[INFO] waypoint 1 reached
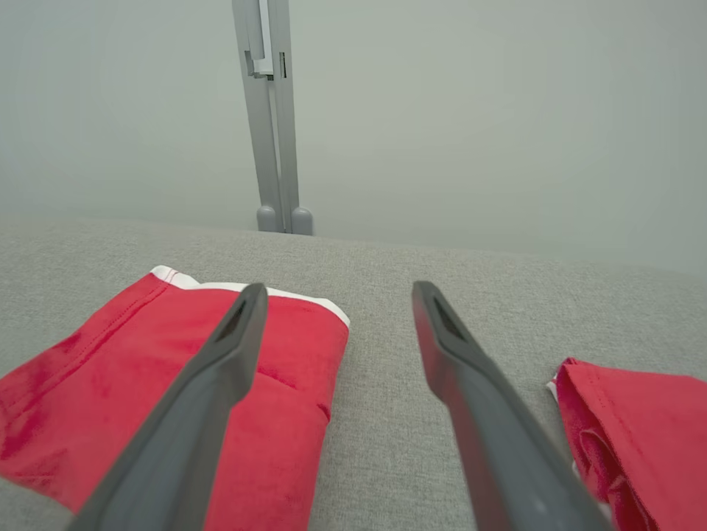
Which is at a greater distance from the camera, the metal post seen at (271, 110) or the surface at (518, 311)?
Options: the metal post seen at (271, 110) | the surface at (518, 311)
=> the metal post seen at (271, 110)
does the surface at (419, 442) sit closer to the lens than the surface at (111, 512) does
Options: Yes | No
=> No
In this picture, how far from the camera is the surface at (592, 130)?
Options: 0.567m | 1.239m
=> 0.567m
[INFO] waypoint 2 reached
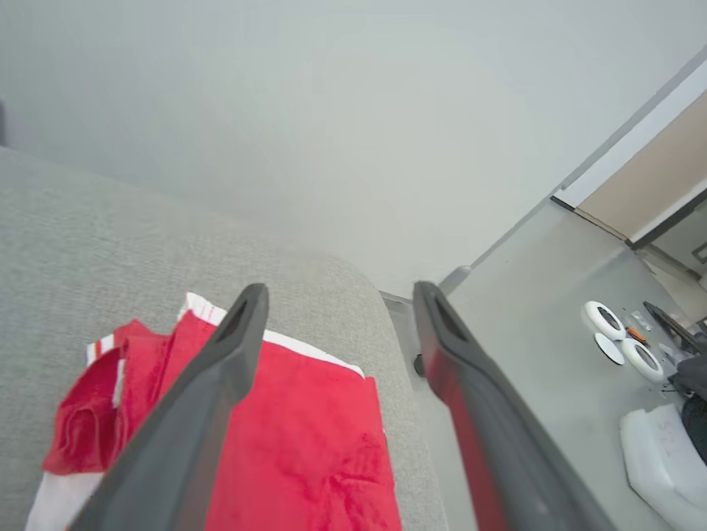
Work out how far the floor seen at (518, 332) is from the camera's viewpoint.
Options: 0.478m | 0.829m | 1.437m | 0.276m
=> 1.437m
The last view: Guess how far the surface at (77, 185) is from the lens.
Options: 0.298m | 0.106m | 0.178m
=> 0.298m
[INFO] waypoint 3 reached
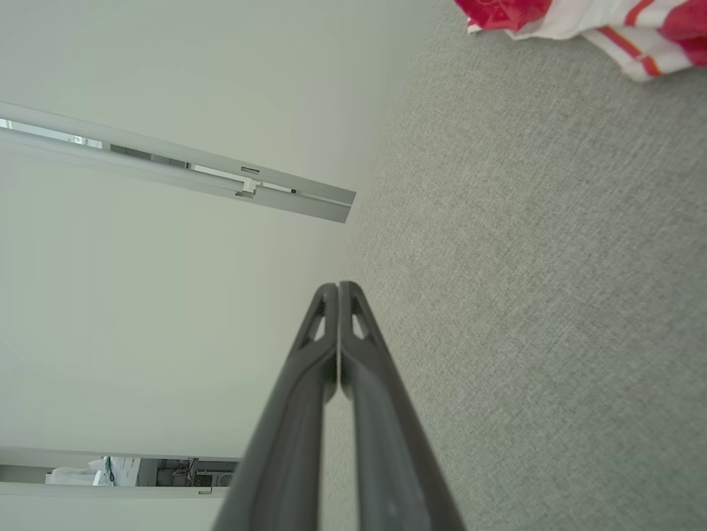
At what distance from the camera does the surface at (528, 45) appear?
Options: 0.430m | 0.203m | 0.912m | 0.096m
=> 0.203m
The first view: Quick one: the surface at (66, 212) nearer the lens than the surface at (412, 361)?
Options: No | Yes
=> No
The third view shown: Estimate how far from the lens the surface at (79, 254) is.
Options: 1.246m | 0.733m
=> 0.733m
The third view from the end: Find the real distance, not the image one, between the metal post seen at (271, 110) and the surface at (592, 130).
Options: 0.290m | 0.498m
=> 0.498m
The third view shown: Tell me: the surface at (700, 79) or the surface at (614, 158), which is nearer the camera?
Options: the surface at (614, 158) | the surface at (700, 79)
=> the surface at (700, 79)
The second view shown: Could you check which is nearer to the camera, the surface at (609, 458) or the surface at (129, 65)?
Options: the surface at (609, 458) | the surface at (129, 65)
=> the surface at (129, 65)
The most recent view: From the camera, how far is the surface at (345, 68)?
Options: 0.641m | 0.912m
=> 0.641m
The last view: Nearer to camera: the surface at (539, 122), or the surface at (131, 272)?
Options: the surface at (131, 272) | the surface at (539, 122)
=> the surface at (539, 122)
